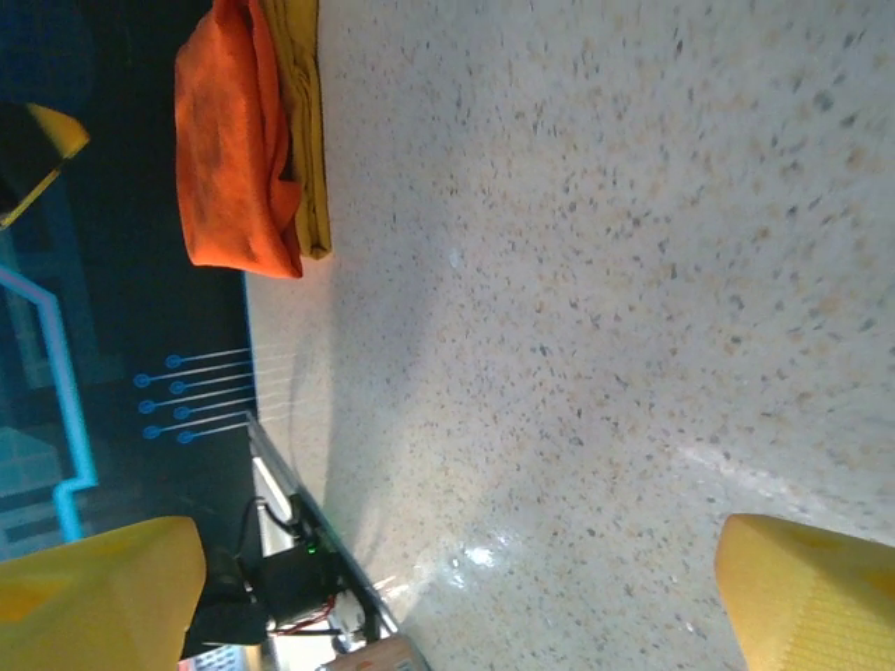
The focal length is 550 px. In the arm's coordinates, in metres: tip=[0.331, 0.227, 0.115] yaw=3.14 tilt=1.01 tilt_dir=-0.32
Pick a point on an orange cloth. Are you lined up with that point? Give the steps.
Orange cloth: pixel (238, 203)
Going straight down, the gripper lands at: (770, 425)
Gap right in the image ≈ -0.364 m
Gap up in the image ≈ 0.079 m
Image right, in the arm's axes = (cos(yaw), sin(yaw)) = (cos(3.14), sin(3.14)) = (-1.000, 0.002)
Image up, in the arm's axes = (-sin(yaw), cos(yaw)) = (-0.002, -1.000)
Move = gap right × image right + gap up × image up = -0.364 × (-1.000, 0.002) + 0.079 × (-0.002, -1.000) = (0.364, -0.080) m
Target = tip + move = (0.331, 0.227) + (0.364, -0.080) = (0.695, 0.147) m
Length of the move = √(0.364² + (-0.080)²) = 0.373 m
Lined up (within 0.02 m)? 0.373 ≥ 0.02, so no
